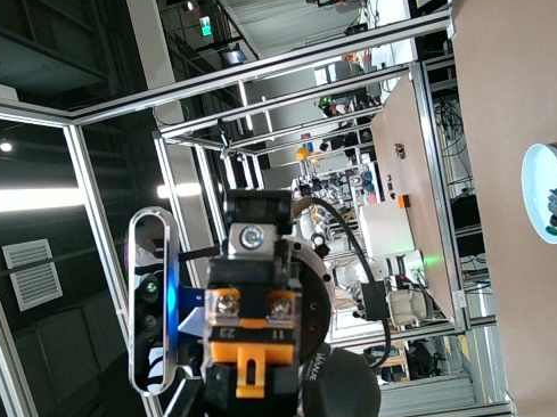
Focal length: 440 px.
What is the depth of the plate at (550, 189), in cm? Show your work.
Physical span ~ 17.4 cm
Edge pixels: (545, 145), (556, 242)
Span in the image = sqrt((556 - 545)**2 + (242 - 145)**2) = 98 px
Distance from the camera = focal length * physical span / span in the image = 440 * 17.4 / 98 = 78.1 cm
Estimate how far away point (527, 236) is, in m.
0.960
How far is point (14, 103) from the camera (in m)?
1.158
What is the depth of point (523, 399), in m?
1.224
